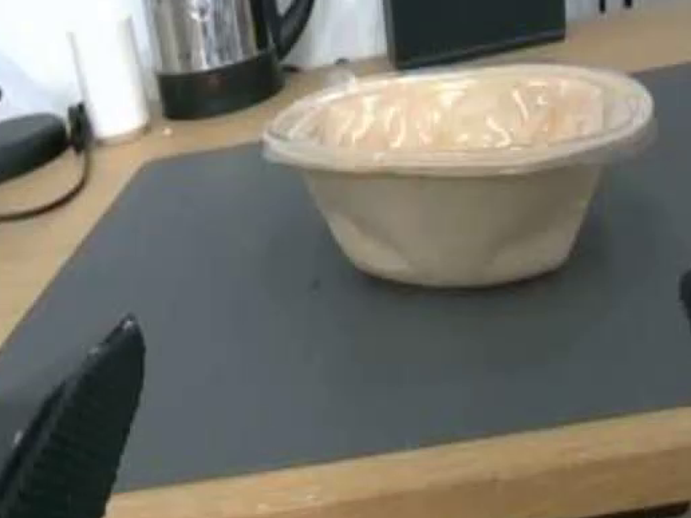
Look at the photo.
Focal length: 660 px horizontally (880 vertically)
> How far does the shallow beige paper bowl located at <458, 166> sit from point <228, 94>?
(A) 97.7 centimetres
(B) 184.8 centimetres
(C) 349.6 centimetres
(D) 51.6 centimetres
D
> From where this photo was taken, how far away is point <83, 304>?
(A) 9.9 centimetres
(B) 5.0 centimetres
(C) 19.7 centimetres
(D) 39.1 centimetres
D
> Could you estimate how far the shallow beige paper bowl located at <458, 166> is from the camera?
(A) 26.5 centimetres
(B) 243.2 centimetres
(C) 116.1 centimetres
(D) 55.4 centimetres
A
> Distance of point <485, 313> relative to point <2, 173>?
(A) 40.3 centimetres
(B) 56.5 centimetres
B
> Can you tell how far point <2, 173> is from the camera?
(A) 108.7 centimetres
(B) 67.4 centimetres
B
> depth of point <485, 313>
(A) 7.0 centimetres
(B) 14.7 centimetres
(C) 31.0 centimetres
C
> How far back from the lens is point <308, 374>?
(A) 140.3 centimetres
(B) 64.0 centimetres
(C) 29.2 centimetres
C
> Can you tell how far point <103, 10> is from the camera?
(A) 86.6 centimetres
(B) 129.2 centimetres
A
